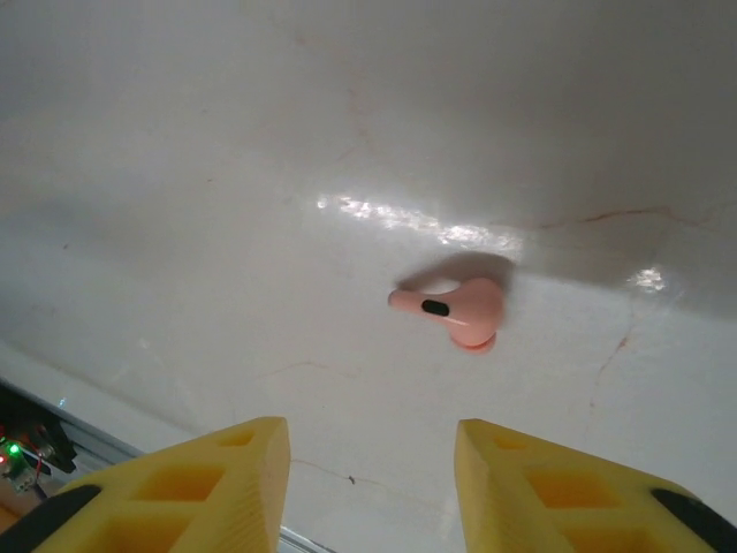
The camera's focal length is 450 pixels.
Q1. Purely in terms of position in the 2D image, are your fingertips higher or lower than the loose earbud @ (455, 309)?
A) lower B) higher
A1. A

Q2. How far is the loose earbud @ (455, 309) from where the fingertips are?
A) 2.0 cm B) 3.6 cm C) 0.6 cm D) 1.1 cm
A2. B

